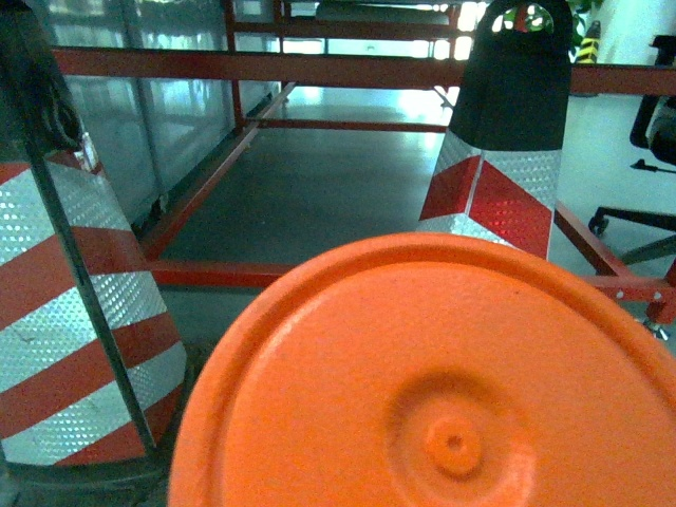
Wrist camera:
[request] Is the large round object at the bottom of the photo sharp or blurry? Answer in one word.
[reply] Blurry
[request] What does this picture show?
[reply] A round orange object sits close to the camera between two fingers with red and white stripes, with a red metal frame and a grey floor behind.
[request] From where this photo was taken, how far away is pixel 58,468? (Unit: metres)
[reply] It's about 0.574 meters away.
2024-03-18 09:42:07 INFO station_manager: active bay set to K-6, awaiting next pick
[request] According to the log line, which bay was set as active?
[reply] The active bay was set to K-6.
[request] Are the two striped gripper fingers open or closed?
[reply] Open, spread wide apart
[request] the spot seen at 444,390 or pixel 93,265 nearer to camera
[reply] The spot seen at 444,390 is in front.
